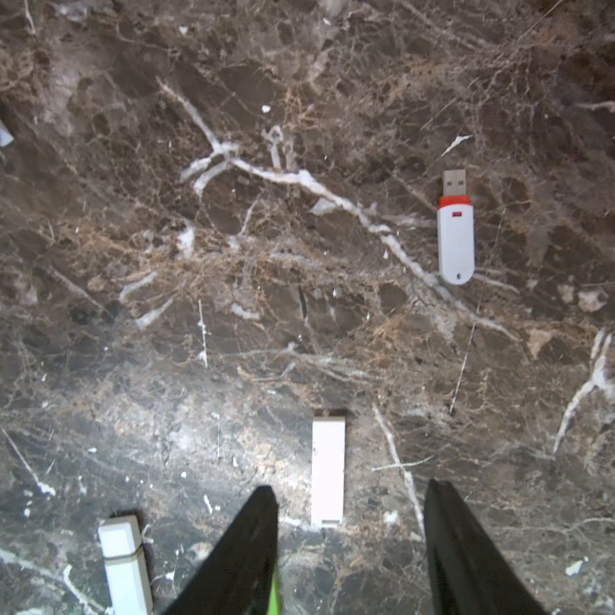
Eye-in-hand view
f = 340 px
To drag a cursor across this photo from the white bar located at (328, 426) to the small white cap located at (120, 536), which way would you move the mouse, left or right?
Left
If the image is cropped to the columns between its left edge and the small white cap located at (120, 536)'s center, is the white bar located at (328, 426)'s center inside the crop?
No
